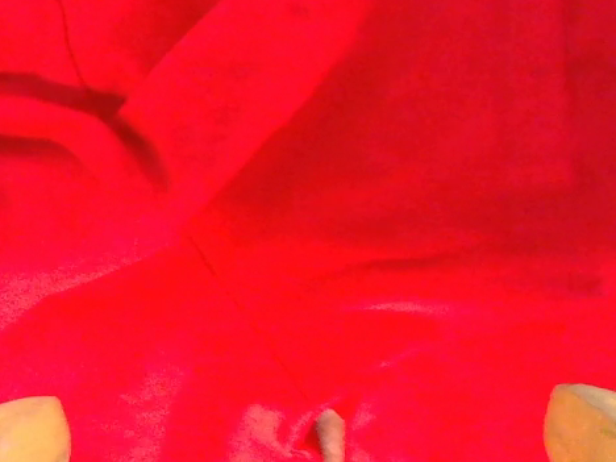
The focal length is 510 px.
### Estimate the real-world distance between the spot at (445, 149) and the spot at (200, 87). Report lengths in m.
0.079

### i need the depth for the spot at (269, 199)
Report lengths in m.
0.162

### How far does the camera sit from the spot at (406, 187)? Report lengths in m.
0.164

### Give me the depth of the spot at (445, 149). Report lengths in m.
0.165

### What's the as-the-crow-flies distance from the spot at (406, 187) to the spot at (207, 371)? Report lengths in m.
0.084

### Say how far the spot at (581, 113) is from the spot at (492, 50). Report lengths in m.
0.036

